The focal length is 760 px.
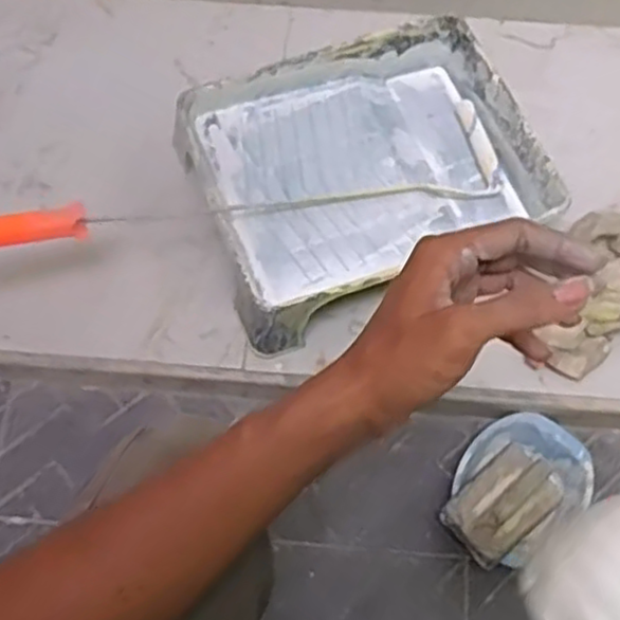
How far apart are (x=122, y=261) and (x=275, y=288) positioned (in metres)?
0.172

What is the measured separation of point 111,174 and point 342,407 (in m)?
0.597

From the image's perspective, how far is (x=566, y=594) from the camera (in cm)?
29.0

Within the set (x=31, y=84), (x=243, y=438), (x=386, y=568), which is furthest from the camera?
(x=31, y=84)

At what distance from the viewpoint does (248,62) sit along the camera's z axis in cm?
94.4

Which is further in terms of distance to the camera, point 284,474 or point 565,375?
point 565,375

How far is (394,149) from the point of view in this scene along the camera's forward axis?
850 millimetres

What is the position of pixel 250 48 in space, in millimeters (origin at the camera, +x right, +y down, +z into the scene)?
(-74, -323, 947)

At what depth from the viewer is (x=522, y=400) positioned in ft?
2.549

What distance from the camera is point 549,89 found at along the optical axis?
88.7 cm

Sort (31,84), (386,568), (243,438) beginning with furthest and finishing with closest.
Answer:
(31,84) → (386,568) → (243,438)

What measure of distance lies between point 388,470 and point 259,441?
0.451 meters

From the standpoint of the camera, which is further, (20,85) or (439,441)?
(20,85)

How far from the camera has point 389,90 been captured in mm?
899

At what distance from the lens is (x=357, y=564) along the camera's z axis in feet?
2.507

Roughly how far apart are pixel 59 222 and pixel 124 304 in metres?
0.126

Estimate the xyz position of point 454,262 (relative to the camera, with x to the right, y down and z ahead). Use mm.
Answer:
(73, -24, 384)

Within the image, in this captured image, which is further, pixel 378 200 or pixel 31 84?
pixel 31 84

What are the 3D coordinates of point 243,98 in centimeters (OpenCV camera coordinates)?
(-7.3, -23.4, 84.8)

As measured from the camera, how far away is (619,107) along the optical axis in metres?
0.893

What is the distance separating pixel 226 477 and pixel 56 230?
0.416 meters

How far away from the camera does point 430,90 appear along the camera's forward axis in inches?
36.09

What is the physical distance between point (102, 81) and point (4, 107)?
0.405 ft
